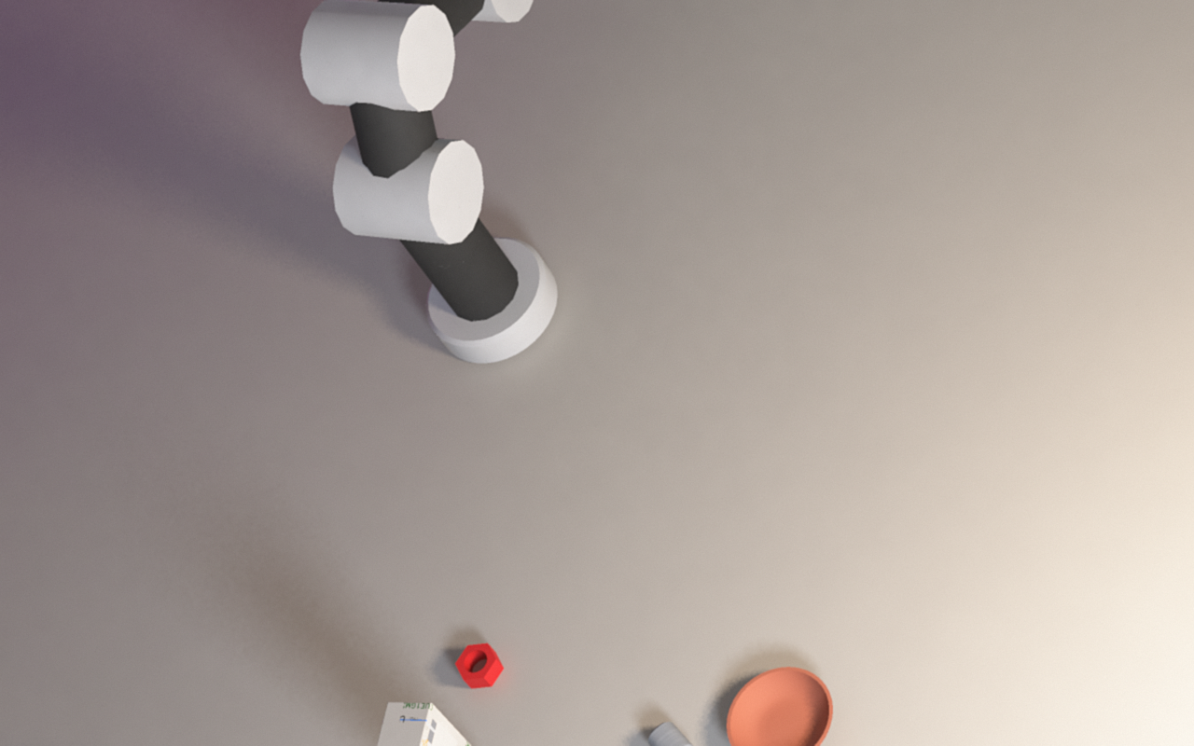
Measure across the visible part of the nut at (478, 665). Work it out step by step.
Physical size ≈ 4.0 cm
Opposite edges: (469, 645), (489, 686)
Size in the image = √((489 − 469)² + (686 − 645)²) = 46 px
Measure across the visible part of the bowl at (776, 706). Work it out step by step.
Physical size ≈ 8.2 cm
Opposite edges: (730, 706), (832, 706)
Size in the image = 832 − 730 = 102 px
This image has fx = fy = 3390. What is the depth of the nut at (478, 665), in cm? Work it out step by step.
Distance = focal length × physical size ÷ size in the image = 3390 × 4.0 ÷ 46 = 294.8 cm
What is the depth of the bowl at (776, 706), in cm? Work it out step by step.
Distance = focal length × physical size ÷ size in the image = 3390 × 8.2 ÷ 102 = 272.5 cm
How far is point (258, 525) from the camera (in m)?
2.97
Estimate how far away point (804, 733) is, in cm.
264.8
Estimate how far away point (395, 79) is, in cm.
273.2
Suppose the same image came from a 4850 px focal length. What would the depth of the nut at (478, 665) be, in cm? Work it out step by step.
Distance = focal length × physical size ÷ size in the image = 4850 × 4.0 ÷ 46 = 421.7 cm
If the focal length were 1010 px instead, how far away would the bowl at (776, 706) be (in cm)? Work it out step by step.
Distance = focal length × physical size ÷ size in the image = 1010 × 8.2 ÷ 102 = 81.2 cm
